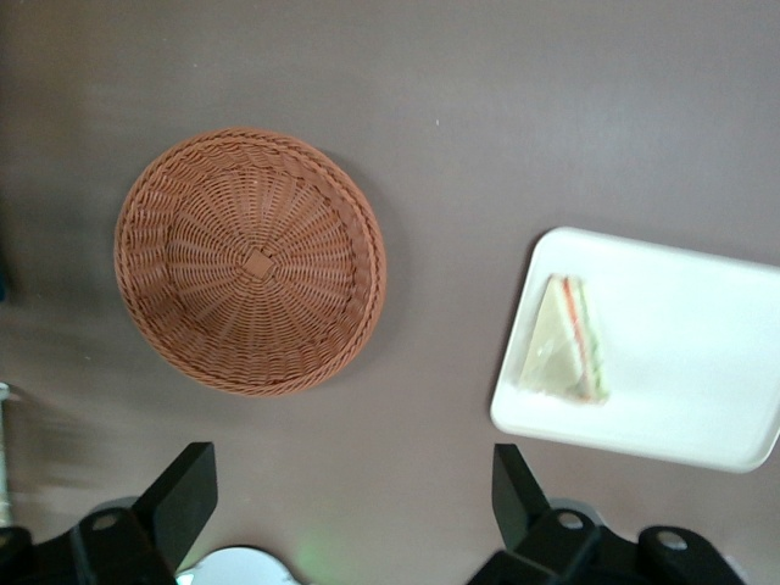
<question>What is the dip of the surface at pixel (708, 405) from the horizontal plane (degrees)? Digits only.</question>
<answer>0</answer>
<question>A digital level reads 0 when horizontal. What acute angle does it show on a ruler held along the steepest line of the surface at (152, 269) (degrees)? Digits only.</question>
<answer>56</answer>
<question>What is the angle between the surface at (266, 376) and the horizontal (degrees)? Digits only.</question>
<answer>59</answer>
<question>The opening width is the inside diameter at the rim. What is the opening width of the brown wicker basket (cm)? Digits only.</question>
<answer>27.5</answer>
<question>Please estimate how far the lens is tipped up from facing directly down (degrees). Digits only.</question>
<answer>15</answer>
